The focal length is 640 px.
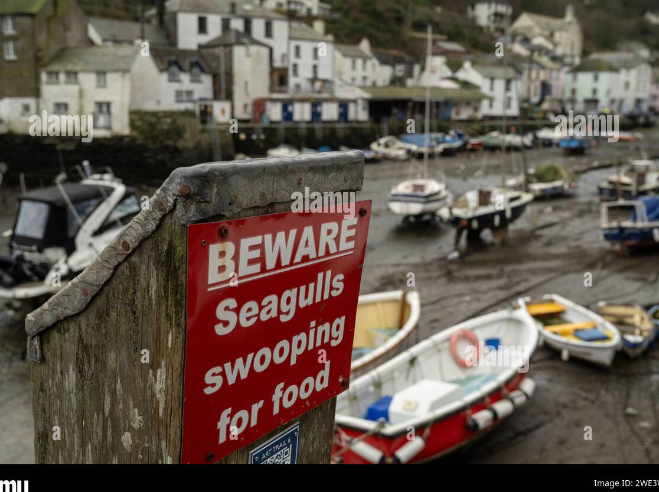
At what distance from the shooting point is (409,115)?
170ft

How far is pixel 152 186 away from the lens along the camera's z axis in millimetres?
29533

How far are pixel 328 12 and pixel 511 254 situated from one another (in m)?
53.8

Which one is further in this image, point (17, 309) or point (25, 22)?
point (25, 22)

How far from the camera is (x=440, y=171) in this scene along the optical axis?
37.4 m

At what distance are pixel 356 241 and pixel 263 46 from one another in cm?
4265

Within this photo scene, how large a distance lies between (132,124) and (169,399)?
3427 centimetres

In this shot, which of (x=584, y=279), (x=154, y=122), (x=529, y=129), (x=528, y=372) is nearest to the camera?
(x=528, y=372)

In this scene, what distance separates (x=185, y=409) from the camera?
151 centimetres

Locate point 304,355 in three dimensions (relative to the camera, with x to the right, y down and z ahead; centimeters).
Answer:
(-7, 30, 177)

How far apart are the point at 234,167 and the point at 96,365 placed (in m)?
0.59

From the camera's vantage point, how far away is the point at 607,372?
11.8m

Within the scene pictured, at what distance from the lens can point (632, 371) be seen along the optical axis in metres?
11.9

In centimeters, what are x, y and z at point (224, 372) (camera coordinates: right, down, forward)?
(-26, 31, 155)

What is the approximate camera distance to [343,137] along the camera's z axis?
4397 centimetres

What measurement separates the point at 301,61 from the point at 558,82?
40501mm

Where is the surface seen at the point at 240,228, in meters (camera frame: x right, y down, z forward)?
(-0.21, -0.04, 1.50)

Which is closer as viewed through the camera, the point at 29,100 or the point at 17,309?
the point at 17,309

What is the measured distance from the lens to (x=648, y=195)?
1190 inches

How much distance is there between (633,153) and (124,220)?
4485 cm

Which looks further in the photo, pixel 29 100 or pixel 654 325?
pixel 29 100

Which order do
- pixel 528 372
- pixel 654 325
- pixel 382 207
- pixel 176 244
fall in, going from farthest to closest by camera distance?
pixel 382 207 > pixel 654 325 > pixel 528 372 > pixel 176 244

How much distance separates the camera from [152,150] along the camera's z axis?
3305 centimetres
